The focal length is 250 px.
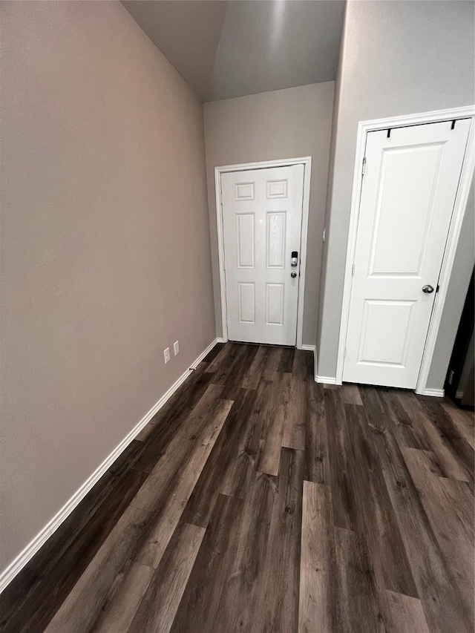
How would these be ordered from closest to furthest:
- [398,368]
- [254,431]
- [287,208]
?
[254,431] → [398,368] → [287,208]

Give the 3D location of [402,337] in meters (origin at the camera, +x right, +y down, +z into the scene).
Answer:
(1.36, 0.17, 2.03)

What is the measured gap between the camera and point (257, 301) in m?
3.02

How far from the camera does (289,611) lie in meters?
0.90

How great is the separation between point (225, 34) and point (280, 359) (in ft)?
9.00

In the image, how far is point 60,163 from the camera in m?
1.15

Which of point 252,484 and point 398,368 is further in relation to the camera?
point 398,368

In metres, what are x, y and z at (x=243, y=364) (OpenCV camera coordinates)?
(0.06, 0.52, 2.67)

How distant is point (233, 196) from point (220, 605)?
3.04m

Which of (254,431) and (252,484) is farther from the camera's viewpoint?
(254,431)

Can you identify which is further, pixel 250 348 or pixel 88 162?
pixel 250 348

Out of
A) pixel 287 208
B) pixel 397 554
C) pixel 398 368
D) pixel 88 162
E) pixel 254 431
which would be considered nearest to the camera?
pixel 397 554

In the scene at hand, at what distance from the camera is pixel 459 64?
1.51 m

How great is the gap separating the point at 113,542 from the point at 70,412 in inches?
24.7

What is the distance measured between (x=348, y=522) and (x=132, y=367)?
1.50 meters

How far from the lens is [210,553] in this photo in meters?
1.08

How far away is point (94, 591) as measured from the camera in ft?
3.20

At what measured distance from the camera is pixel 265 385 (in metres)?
2.26

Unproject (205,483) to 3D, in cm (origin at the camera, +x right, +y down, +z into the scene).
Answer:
(-18, 94, 139)

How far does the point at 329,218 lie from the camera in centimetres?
199

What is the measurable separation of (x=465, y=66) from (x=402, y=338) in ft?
5.87

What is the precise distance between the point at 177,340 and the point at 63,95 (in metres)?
1.71

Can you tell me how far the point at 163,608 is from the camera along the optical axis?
3.02 feet
